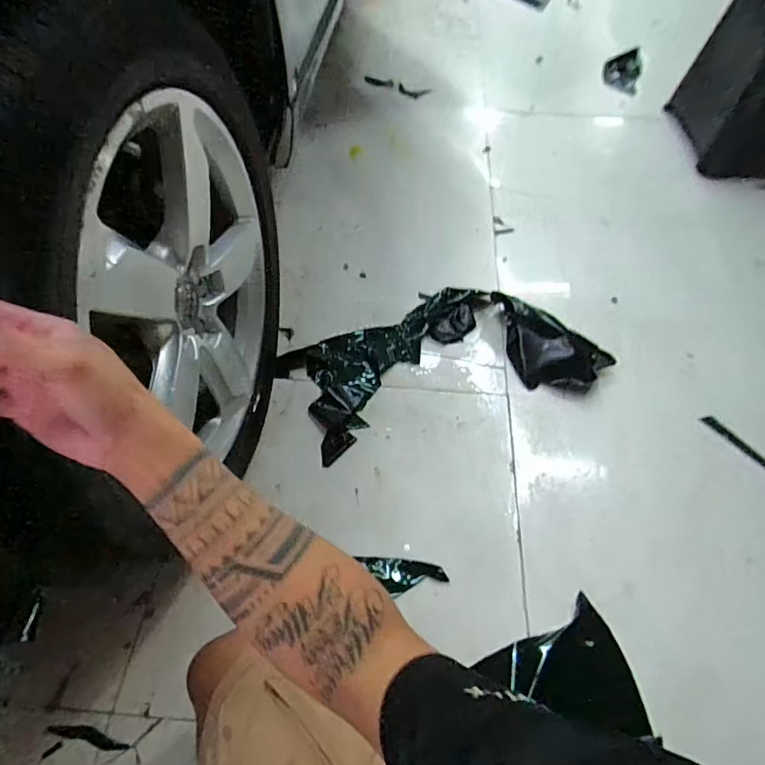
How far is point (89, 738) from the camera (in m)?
0.678
